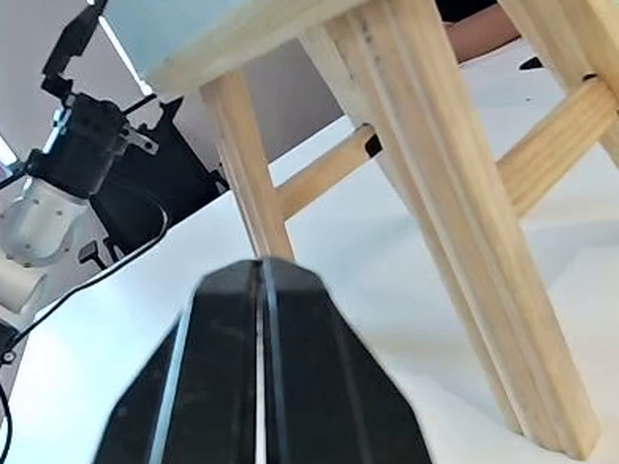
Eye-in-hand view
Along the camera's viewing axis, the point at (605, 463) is 215 millimetres out.
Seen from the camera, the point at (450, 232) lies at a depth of 192 millimetres.
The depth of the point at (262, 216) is 297 millimetres.
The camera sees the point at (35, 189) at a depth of 356 millimetres.
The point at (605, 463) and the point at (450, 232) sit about 122 millimetres from each other.
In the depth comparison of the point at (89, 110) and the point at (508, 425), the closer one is the point at (508, 425).
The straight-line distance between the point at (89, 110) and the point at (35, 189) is 76 millimetres.
